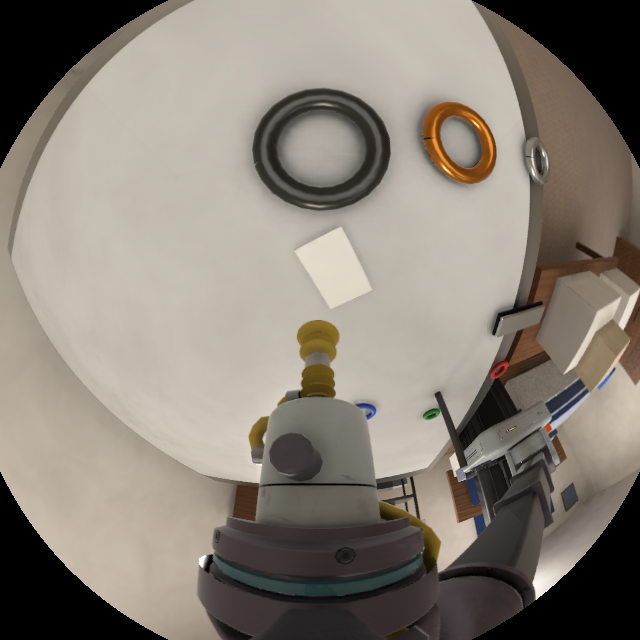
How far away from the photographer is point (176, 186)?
176mm

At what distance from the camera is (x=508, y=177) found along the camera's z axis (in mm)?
156

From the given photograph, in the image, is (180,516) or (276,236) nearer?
(276,236)

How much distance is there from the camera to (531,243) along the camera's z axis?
210mm

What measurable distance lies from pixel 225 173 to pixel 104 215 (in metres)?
0.224

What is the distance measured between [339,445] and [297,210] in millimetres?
217

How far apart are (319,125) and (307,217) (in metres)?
0.104

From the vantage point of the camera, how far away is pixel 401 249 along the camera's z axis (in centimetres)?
23.0

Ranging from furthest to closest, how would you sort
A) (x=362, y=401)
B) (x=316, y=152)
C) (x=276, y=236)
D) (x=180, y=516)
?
(x=180, y=516) > (x=362, y=401) > (x=276, y=236) > (x=316, y=152)

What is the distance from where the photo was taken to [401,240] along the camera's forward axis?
0.223 metres

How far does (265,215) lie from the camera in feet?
0.680

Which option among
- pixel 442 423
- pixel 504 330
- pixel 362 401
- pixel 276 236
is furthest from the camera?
pixel 442 423

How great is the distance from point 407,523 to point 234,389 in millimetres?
409

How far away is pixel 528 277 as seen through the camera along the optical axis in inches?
9.68

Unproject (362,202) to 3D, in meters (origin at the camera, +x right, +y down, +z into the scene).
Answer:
(0.045, -0.125, 0.200)

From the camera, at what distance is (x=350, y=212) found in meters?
0.207

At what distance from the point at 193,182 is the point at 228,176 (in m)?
0.045

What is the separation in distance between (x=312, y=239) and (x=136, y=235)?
25.1 centimetres

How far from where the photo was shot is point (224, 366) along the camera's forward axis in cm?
34.6

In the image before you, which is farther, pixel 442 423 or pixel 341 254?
pixel 442 423

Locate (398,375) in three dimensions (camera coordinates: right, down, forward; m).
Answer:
(0.143, 0.101, 0.361)

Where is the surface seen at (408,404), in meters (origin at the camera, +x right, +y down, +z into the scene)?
(0.198, 0.189, 0.424)

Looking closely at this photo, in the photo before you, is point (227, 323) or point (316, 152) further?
point (227, 323)
